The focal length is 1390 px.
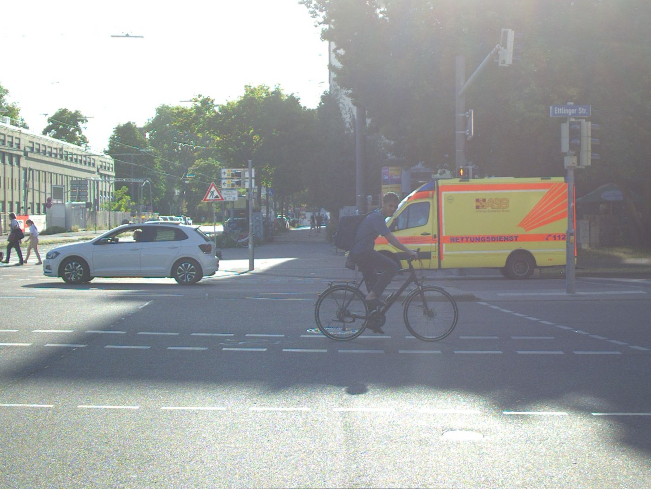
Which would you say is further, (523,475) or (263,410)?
(263,410)

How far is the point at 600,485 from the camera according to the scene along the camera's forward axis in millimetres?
8480

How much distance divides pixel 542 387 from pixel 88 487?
619 cm

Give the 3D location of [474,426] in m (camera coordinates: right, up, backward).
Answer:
(1.15, -1.39, -10.72)

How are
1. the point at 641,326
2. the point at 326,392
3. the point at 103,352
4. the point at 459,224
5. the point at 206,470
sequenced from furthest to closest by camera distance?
the point at 459,224 > the point at 641,326 > the point at 103,352 > the point at 326,392 > the point at 206,470

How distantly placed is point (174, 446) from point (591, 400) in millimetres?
4412

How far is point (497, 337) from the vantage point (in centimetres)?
1831

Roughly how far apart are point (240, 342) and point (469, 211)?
20.5 metres

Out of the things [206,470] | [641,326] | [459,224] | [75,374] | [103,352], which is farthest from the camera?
[459,224]

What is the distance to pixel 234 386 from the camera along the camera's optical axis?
42.6 ft

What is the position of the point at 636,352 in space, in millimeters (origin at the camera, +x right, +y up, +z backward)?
(3694, -1272, -16514)

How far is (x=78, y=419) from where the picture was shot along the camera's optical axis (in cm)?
1081

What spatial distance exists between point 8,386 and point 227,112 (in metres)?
64.5

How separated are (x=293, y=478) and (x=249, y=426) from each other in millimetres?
2086

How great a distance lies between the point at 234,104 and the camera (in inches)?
3085

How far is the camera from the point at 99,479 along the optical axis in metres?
8.40

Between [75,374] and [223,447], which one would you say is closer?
[223,447]

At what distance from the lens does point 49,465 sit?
881cm

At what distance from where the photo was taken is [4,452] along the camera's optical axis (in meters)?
9.28

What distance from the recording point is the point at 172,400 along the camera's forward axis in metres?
12.1

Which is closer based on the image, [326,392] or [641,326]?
[326,392]

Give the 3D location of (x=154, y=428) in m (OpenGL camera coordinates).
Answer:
(-1.28, -1.36, -10.43)

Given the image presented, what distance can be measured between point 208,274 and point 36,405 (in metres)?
20.5
